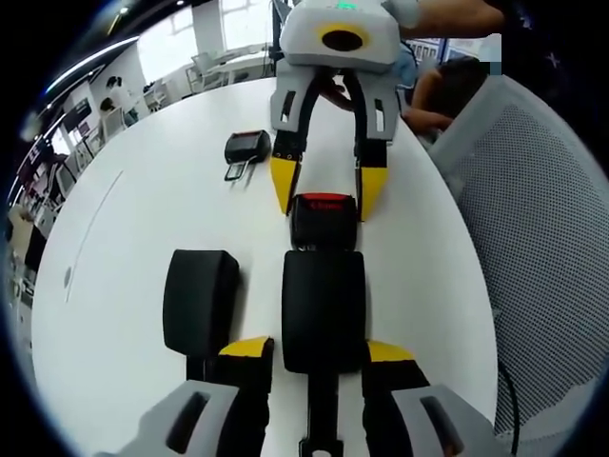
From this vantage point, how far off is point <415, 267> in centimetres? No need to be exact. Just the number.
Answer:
16
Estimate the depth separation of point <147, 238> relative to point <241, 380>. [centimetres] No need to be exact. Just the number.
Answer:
11
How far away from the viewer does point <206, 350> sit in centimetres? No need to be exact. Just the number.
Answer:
10
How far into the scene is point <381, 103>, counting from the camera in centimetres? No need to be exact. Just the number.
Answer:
12
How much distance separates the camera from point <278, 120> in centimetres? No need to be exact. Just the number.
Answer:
14
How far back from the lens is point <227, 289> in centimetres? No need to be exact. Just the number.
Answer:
13
